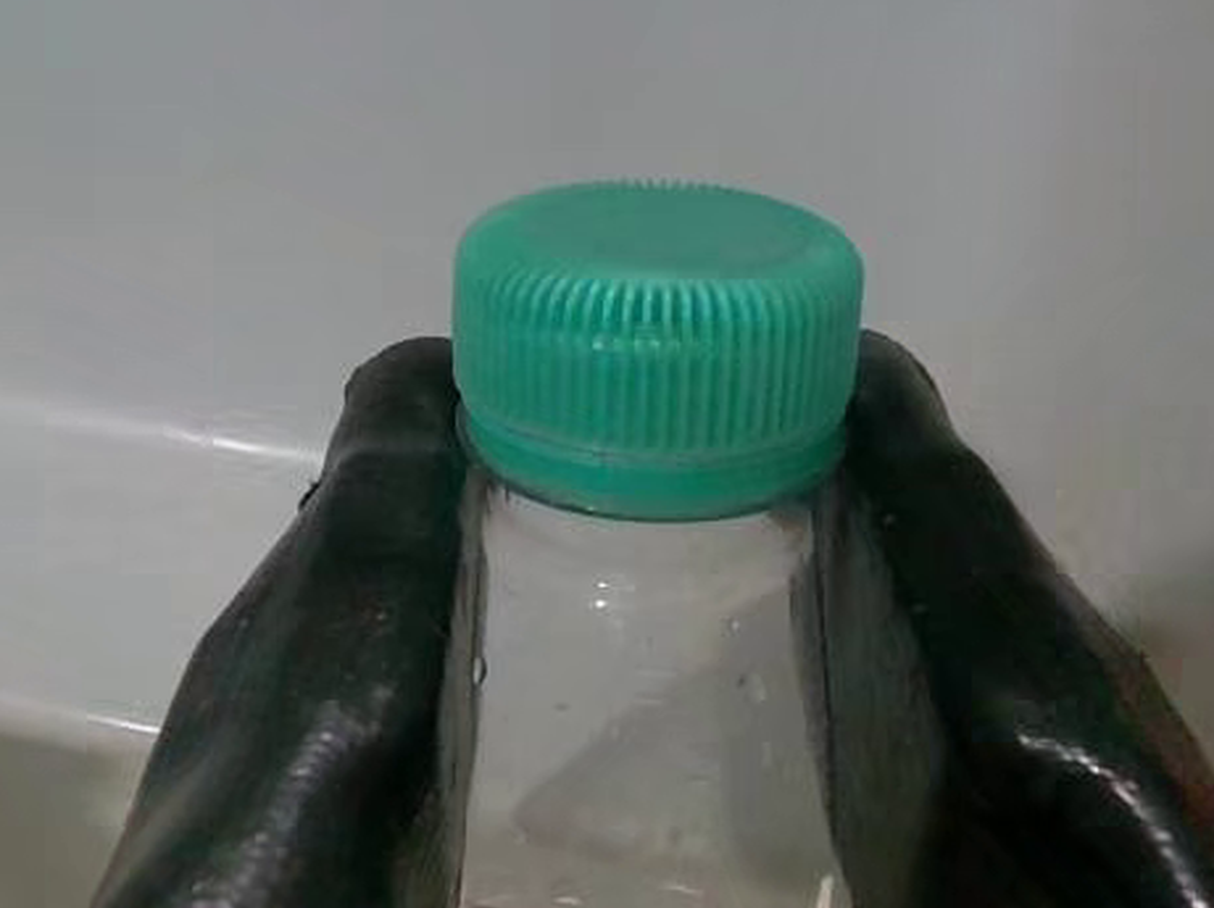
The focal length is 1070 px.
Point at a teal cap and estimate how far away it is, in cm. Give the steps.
Pixel: (659, 335)
Endpoints: (455, 344), (855, 357)
Span in pixels = sqrt((855 - 455)^2 + (357 - 344)^2) = 400 px
Physical span: about 2.8 cm
Depth = focal length * physical span / span in pixels = 1070 * 2.8 / 400 = 7.5 cm
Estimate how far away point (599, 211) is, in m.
0.087
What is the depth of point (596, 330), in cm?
6.9
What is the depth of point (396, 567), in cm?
6.4
